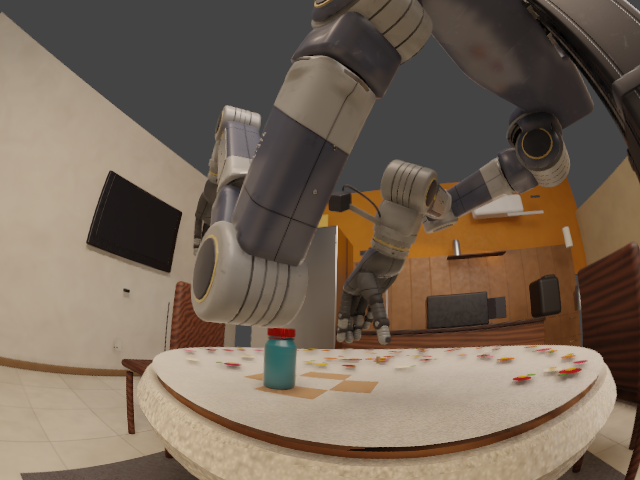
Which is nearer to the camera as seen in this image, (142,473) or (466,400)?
(466,400)

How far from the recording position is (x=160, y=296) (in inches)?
123.53

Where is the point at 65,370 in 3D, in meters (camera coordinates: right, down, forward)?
(-2.625, 1.346, 1.621)

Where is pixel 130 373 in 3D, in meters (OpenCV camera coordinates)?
(-1.212, 0.854, 1.262)

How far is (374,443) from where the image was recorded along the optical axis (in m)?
0.23

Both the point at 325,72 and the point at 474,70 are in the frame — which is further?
the point at 474,70

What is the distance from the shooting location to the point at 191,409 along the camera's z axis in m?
0.34

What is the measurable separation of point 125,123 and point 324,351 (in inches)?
139.88

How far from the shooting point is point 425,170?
33.4 centimetres

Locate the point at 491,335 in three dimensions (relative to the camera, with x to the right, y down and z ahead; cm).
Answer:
(166.8, 92.9, 212.0)

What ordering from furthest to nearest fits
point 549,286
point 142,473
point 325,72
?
point 549,286 → point 142,473 → point 325,72

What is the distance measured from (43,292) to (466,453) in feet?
10.60

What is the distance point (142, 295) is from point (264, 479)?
347.4 centimetres

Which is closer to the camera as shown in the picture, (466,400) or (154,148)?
(466,400)

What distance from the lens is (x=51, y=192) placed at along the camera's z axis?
68.27 inches

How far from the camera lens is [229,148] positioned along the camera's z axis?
12.23 inches

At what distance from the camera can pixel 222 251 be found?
195 mm

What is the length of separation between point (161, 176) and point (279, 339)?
3.68 meters

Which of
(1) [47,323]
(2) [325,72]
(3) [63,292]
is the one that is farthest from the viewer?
(3) [63,292]

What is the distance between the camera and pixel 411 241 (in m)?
0.36

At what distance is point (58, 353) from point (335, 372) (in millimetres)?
2956

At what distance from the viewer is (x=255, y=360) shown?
90.2 cm

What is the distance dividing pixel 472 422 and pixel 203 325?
4.908ft
